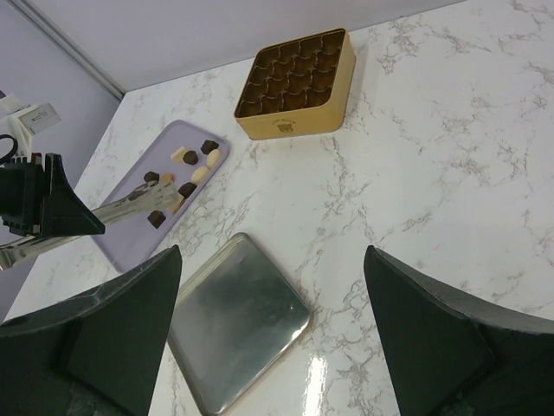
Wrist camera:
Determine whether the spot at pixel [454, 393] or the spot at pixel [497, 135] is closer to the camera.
The spot at pixel [454, 393].
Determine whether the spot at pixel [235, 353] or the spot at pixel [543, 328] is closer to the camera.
The spot at pixel [543, 328].
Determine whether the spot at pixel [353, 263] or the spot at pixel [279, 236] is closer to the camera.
The spot at pixel [353, 263].
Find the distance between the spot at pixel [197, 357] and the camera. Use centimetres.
About 45.4cm.
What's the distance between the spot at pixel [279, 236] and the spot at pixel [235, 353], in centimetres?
About 16.7cm.
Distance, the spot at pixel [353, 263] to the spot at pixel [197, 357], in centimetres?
About 24.4cm.
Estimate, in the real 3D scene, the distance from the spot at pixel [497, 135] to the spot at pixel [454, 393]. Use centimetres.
About 43.8cm.
